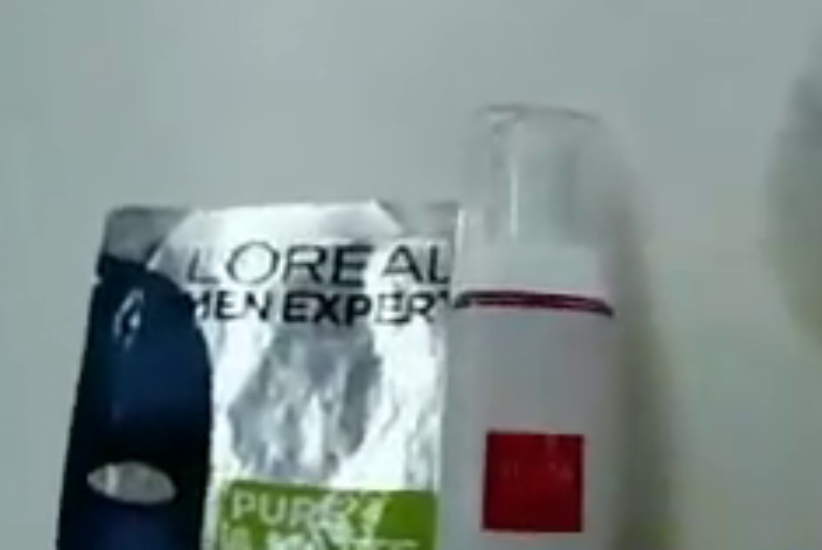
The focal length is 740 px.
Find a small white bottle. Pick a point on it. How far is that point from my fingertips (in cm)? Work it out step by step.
Where the fingertips would meet: pixel (481, 545), depth ≈ 12.4 cm
Small white bottle: pixel (533, 415), depth ≈ 11.6 cm
Ahead = object depth - fingertip depth = 11.6 - 12.4 = -0.8 cm
Right of the fingertips ≈ 0.8 cm
Down from the fingertips ≈ -2.6 cm
Total distance = √(ahead² + right² + down²) = √((-0.8)² + 0.8² + (-2.6)²) = 2.8 cm
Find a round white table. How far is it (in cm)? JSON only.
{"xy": [1, 29], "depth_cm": 21.7}
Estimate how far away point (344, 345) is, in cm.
15.0
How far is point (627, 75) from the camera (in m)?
0.17
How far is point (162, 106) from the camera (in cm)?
18.7
